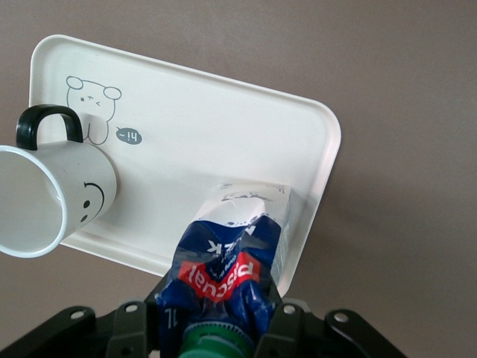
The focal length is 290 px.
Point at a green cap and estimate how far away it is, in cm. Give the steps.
Position in the image: (207, 339)
Opposite edges: (183, 339), (250, 339)
Apparent size = 250 - 183 = 67 px
Actual size ~ 2.6 cm
Depth = focal length * actual size / apparent size = 290 * 2.6 / 67 = 11.3 cm
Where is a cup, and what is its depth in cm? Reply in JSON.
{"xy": [58, 186], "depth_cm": 22.4}
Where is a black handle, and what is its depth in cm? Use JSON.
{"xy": [30, 118], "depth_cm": 22.9}
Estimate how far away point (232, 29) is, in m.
0.26
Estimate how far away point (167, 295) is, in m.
0.12
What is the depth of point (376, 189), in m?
0.28
